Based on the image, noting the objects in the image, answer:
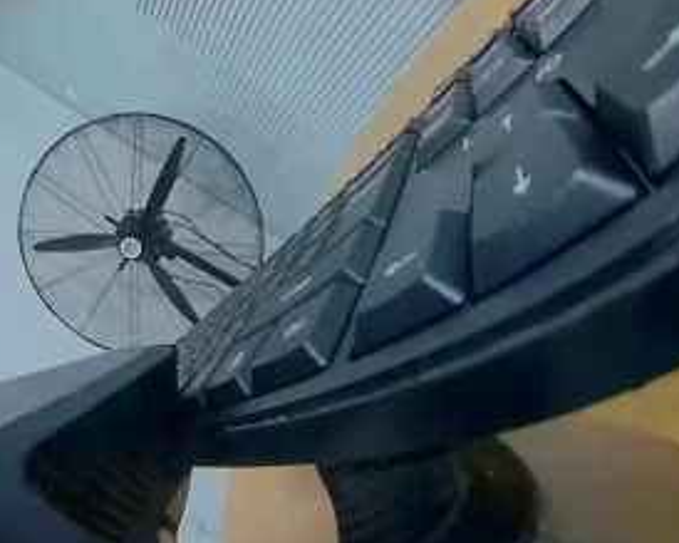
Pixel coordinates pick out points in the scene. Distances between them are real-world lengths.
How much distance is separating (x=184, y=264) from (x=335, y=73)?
28.44 inches

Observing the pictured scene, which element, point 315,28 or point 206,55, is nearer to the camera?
point 315,28

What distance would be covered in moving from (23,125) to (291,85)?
116.3 centimetres

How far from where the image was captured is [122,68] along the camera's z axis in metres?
0.90

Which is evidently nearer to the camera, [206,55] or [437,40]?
[437,40]

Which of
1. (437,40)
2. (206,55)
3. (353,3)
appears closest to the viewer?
(437,40)

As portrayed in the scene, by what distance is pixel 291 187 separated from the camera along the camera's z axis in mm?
1224

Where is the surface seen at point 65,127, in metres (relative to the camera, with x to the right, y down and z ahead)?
(-1.049, -0.520, 1.115)

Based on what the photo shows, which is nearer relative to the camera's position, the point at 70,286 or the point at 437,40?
the point at 437,40

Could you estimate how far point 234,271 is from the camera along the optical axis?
45.77 inches

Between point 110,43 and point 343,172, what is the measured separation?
82.2 centimetres

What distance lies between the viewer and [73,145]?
80.6 centimetres

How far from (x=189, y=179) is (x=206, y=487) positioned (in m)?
1.02

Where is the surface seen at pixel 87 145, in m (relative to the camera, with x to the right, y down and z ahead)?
(-0.679, -0.323, 0.824)

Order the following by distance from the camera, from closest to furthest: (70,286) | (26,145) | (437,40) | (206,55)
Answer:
(437,40), (206,55), (70,286), (26,145)

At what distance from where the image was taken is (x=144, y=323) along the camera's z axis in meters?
1.05

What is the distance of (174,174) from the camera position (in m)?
0.93

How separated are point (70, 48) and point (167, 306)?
0.91 meters

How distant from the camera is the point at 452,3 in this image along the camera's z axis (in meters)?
0.65

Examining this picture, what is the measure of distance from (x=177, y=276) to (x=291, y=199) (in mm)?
468

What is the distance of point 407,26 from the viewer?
0.71 metres

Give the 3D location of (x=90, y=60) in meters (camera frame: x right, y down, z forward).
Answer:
(-0.777, -0.650, 0.881)

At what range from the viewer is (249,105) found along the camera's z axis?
0.96 metres
